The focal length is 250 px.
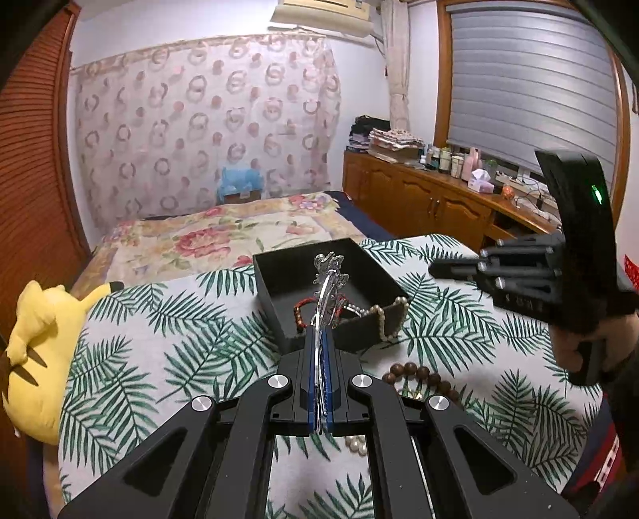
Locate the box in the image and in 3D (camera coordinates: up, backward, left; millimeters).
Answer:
(362, 333), at (-58, -221, -40)

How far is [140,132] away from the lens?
1295 mm

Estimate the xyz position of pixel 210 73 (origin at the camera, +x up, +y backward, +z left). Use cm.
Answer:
(153.6, -129.9, 84.2)

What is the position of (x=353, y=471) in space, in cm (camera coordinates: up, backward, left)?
(-15.4, -14.2, -2.6)

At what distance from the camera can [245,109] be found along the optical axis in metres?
1.60

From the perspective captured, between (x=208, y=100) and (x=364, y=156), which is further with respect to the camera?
(x=364, y=156)

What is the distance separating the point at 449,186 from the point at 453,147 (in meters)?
0.69

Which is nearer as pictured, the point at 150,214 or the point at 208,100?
the point at 208,100

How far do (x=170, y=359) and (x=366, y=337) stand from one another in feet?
0.67

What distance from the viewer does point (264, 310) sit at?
0.27 metres

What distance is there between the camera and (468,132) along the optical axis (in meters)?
1.39

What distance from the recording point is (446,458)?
0.04m

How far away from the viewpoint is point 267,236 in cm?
106.3

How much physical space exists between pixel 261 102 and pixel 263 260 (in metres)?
1.95

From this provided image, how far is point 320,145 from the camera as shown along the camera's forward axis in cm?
195.8

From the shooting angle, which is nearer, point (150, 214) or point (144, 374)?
point (144, 374)

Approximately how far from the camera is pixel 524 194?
3.526 feet

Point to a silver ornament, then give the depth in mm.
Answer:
[328,290], 137 mm

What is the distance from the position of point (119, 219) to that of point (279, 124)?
5.227ft
